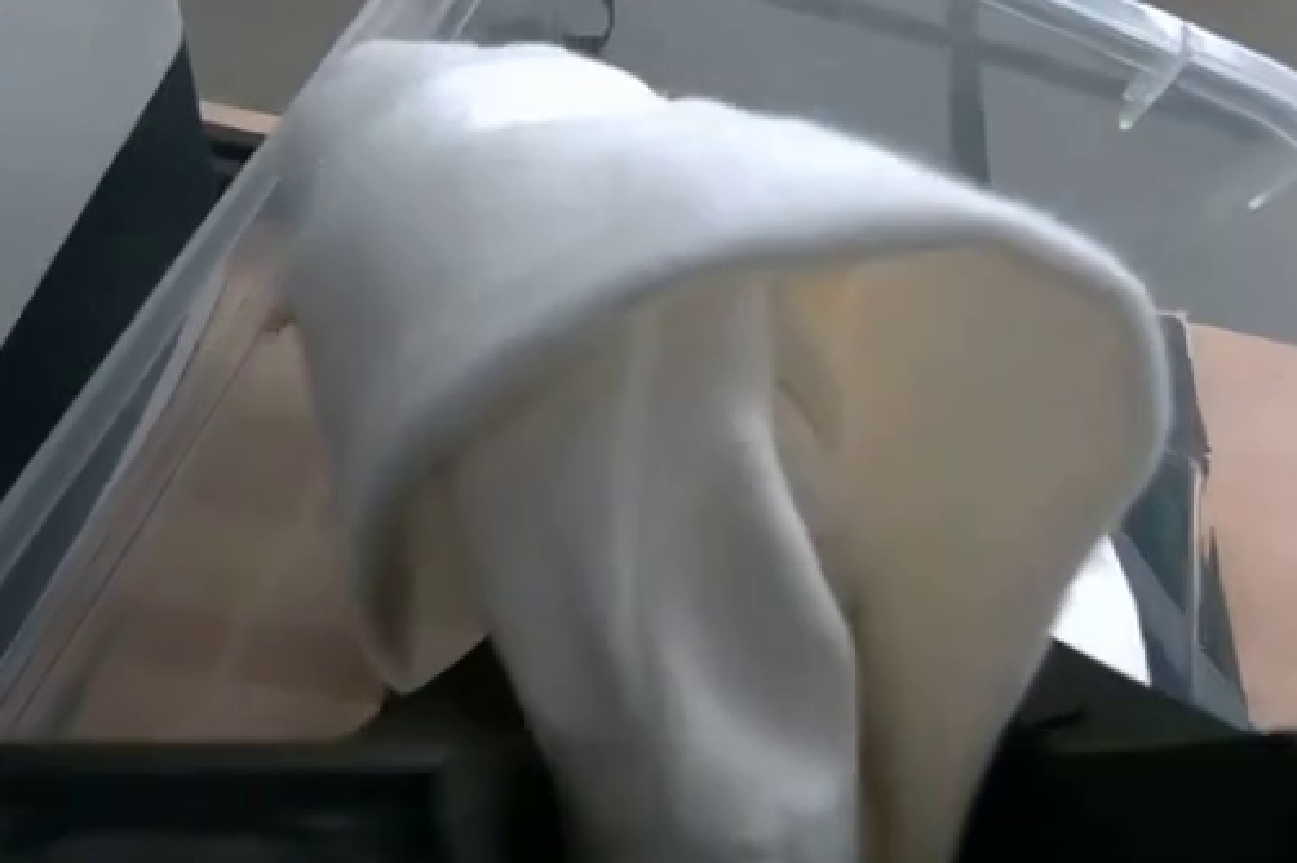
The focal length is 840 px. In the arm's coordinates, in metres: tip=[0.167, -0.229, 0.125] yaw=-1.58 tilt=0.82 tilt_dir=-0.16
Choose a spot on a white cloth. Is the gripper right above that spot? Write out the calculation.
White cloth: at (727, 412)
Going straight down, the gripper lands at: (747, 555)
Error right in the image ≈ -0.013 m
Error up in the image ≈ 0.001 m
Image right, in the arm's axes = (cos(yaw), sin(yaw)) = (cos(-1.58), sin(-1.58)) = (-0.009, -1.000)
Image up, in the arm's axes = (-sin(yaw), cos(yaw)) = (1.000, -0.009)
Move = error right · image right + error up · image up = -0.013 · (-0.009, -1.000) + 0.001 · (1.000, -0.009) = (0.001, 0.013) m
New position = tip + move = (0.167, -0.229) + (0.001, 0.013) = (0.168, -0.216) m
Distance to move = √(0.001² + 0.013²) = 0.013 m
Lined up (within 0.02 m)? 0.013 < 0.02, so yes
